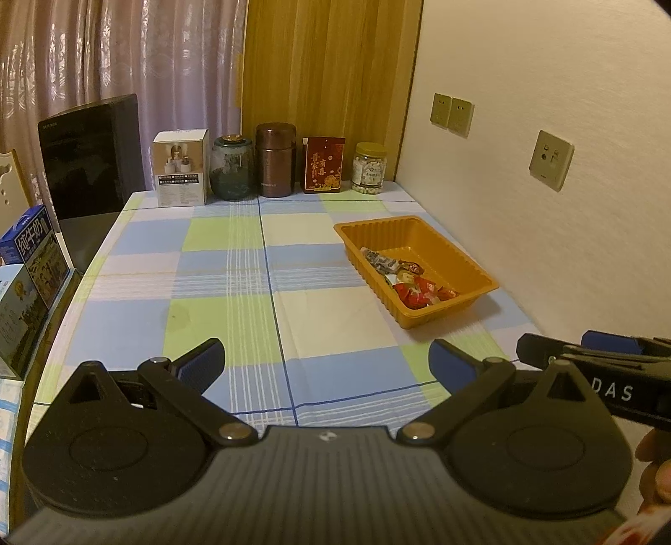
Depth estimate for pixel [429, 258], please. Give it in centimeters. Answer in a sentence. Pixel [429, 258] has a depth from the camera of 64.3cm.
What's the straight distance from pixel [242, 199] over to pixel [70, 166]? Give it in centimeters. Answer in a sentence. The vector from pixel [242, 199] to pixel [70, 166] has a length of 64.3cm.
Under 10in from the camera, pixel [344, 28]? No.
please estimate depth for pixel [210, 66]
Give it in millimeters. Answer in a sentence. Relative to the camera, pixel [210, 66] sits at a depth of 1286mm.
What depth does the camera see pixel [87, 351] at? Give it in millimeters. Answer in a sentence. Pixel [87, 351] sits 365mm from the camera.
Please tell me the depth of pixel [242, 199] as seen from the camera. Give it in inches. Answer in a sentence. Looking through the camera, pixel [242, 199] is about 32.4in away.
